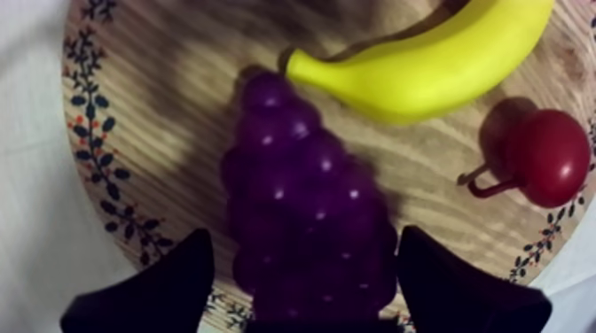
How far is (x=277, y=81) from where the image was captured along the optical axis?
12.5cm

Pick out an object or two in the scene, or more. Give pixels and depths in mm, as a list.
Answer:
- yellow toy banana (435, 66): 120 mm
- small red fruit (546, 155): 127 mm

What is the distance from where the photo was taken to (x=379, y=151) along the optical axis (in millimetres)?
162

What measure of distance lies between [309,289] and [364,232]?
0.03 metres

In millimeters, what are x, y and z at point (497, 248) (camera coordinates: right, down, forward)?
(124, 49, 183)

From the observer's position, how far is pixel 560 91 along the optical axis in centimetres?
15.6

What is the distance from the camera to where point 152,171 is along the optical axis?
0.15 metres

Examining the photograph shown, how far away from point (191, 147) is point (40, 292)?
0.16 metres

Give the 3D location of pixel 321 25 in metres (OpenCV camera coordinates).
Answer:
(0.010, -0.063, 0.141)

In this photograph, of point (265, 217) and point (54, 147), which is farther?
point (54, 147)

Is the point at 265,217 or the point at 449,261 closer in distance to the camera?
the point at 449,261

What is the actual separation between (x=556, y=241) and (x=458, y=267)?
0.17 metres

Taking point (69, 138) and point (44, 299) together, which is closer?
point (69, 138)

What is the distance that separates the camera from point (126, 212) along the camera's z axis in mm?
153

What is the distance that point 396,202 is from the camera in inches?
6.75

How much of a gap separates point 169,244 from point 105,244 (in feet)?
0.15

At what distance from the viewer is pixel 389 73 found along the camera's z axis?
0.405 feet

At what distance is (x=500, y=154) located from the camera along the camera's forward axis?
0.547 ft
